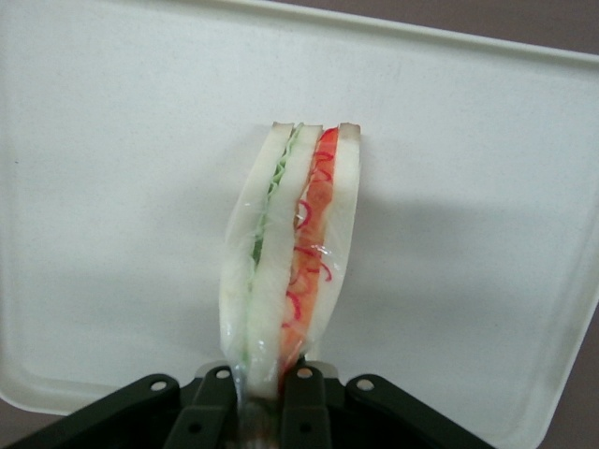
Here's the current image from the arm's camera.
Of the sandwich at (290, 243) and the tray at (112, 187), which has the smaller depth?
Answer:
sandwich
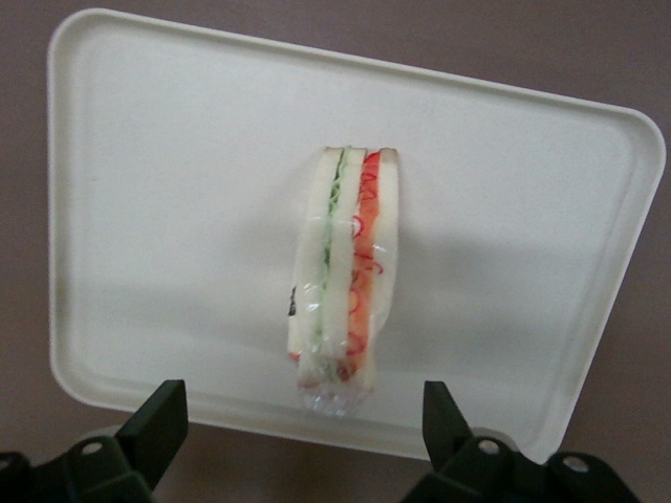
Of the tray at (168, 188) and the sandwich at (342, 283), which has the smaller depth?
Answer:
sandwich
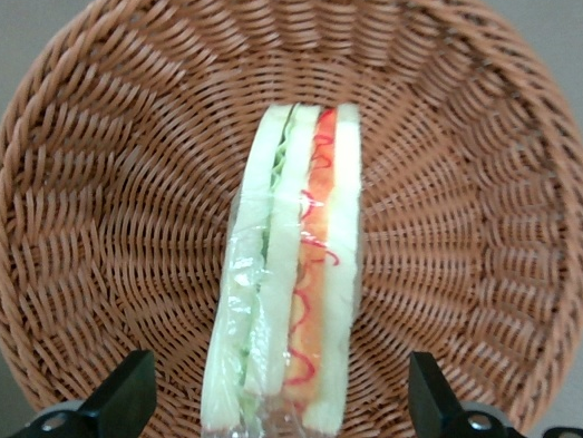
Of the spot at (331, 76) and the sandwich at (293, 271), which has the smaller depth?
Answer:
sandwich at (293, 271)
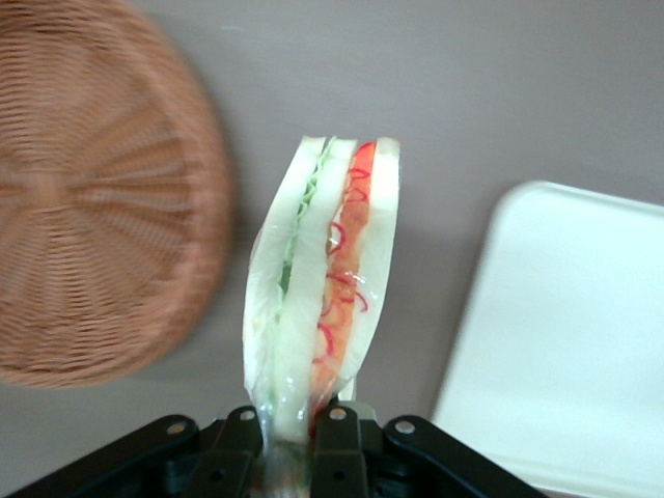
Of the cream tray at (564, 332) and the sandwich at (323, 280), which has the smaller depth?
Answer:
sandwich
